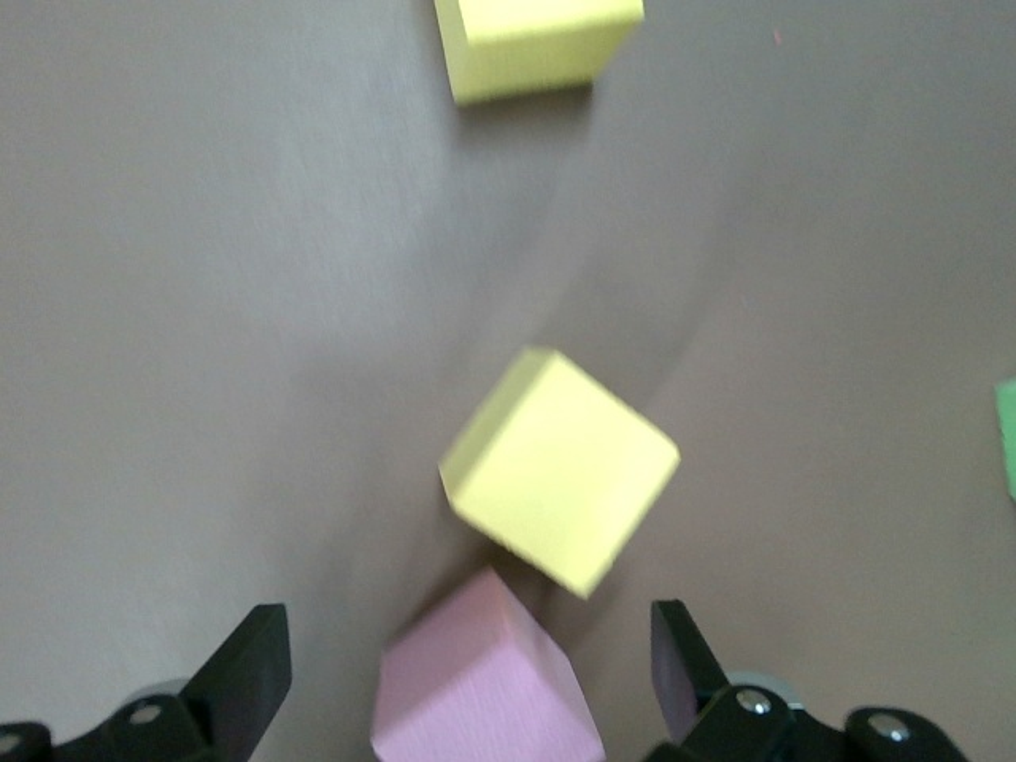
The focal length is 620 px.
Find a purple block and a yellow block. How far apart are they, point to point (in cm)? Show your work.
Purple block: at (478, 683), depth ≈ 20.8 cm
Yellow block: at (556, 469), depth ≈ 20.8 cm
Gap across the image ≈ 7.8 cm
Depth gap = 20.8 - 20.8 = 0.0 cm
Straight-line distance = √(gap across the image² + depth gap²) = √(7.8² + 0.0²) = 7.8 cm
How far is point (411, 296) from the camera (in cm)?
25.3
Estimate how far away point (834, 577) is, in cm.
29.8
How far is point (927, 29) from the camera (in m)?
0.274
